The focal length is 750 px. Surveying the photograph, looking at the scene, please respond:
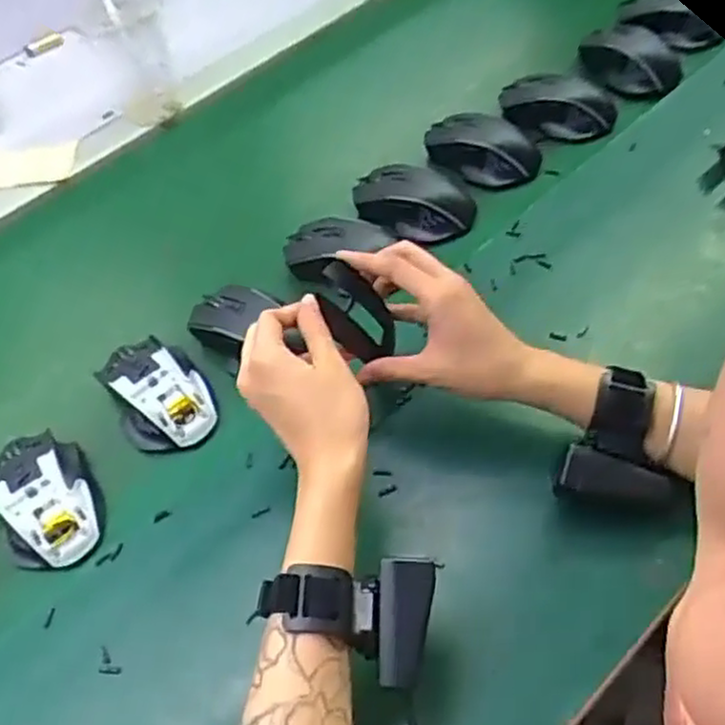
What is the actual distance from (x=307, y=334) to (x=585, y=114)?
442 mm

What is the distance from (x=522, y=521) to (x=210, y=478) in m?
0.233

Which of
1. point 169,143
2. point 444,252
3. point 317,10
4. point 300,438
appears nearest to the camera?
point 300,438

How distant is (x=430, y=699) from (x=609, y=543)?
15.3cm

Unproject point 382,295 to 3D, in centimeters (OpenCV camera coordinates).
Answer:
(1.4, -4.9, 54.9)

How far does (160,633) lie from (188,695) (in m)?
0.046

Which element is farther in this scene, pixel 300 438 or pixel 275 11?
pixel 275 11

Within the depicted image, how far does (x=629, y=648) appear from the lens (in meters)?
0.468

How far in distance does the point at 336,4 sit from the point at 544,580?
34.83 inches

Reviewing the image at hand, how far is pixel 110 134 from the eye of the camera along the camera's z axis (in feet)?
2.835

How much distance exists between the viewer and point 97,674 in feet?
1.586

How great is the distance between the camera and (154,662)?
1.599ft

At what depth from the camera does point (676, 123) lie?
74.6 cm

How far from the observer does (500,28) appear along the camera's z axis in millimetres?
1104

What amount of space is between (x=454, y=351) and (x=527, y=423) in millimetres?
104

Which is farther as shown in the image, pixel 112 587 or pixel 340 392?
pixel 112 587

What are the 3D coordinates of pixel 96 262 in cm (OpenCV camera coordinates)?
(-32.2, -12.1, 90.6)

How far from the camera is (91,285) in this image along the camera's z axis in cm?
91.3

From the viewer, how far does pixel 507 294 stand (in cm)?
64.5

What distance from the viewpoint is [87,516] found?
545mm

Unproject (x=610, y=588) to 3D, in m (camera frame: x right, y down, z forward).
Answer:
(0.161, 0.147, 0.488)

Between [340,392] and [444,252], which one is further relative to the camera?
[444,252]

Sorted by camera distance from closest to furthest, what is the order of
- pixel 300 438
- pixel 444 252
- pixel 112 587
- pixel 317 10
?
pixel 300 438
pixel 112 587
pixel 444 252
pixel 317 10
